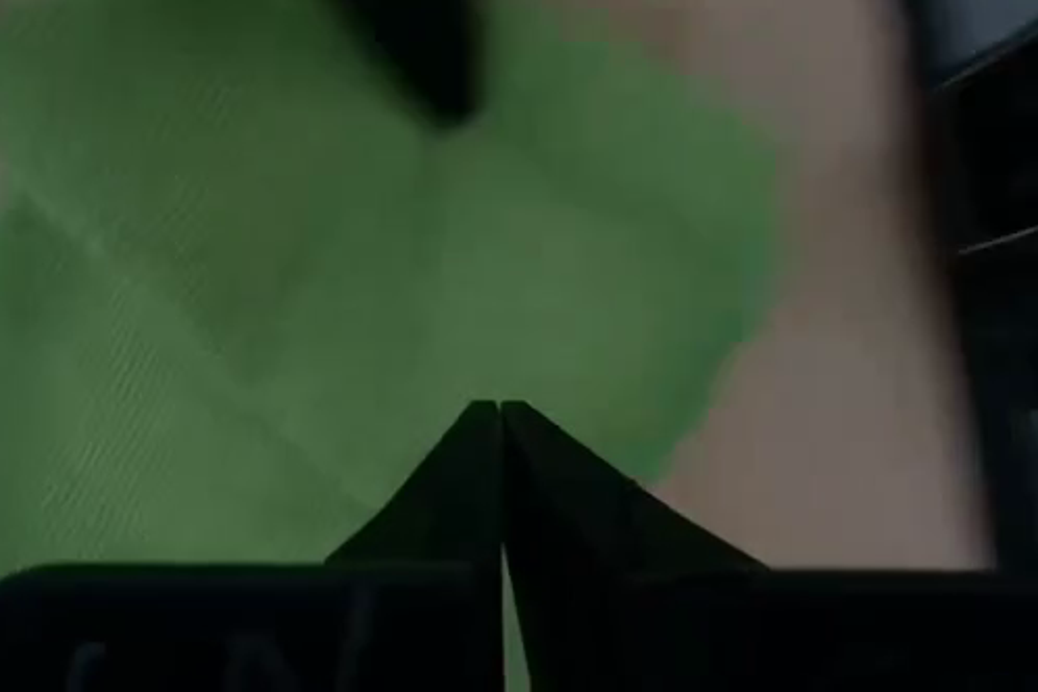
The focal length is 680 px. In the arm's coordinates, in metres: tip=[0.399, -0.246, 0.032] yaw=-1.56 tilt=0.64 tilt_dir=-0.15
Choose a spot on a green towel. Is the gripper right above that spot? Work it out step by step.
Green towel: pixel (267, 267)
Spot straight below the gripper: (473, 459)
Gap right in the picture ≈ -0.047 m
Gap up in the picture ≈ 0.042 m
Picture right, in the arm's axes = (cos(yaw), sin(yaw)) = (cos(-1.56), sin(-1.56)) = (0.011, -1.000)
Picture up, in the arm's axes = (-sin(yaw), cos(yaw)) = (1.000, 0.011)
Move = gap right × picture right + gap up × picture up = -0.047 × (0.011, -1.000) + 0.042 × (1.000, 0.011) = (0.041, 0.047) m
New position = tip + move = (0.399, -0.246) + (0.041, 0.047) = (0.440, -0.199) m
Length of the move = √(0.041² + 0.047²) = 0.062 m
Lined up (within 0.02 m)? 0.062 ≥ 0.02, so no
